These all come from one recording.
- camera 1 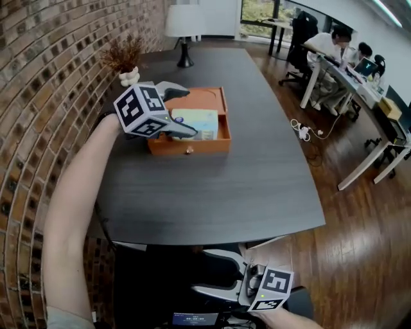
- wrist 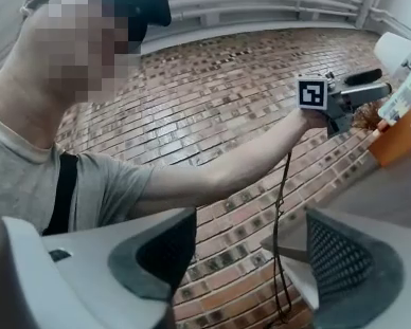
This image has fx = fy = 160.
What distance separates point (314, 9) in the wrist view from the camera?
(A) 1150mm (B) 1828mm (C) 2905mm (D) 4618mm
(A) 1150mm
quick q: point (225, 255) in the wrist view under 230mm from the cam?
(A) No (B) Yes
(A) No
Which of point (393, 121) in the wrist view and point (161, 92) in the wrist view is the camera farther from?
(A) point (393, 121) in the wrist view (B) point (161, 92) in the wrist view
(B) point (161, 92) in the wrist view
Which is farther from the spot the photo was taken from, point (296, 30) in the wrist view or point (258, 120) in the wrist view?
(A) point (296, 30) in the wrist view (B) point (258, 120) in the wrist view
(A) point (296, 30) in the wrist view
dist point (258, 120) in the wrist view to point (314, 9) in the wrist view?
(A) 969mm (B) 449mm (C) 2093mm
(C) 2093mm
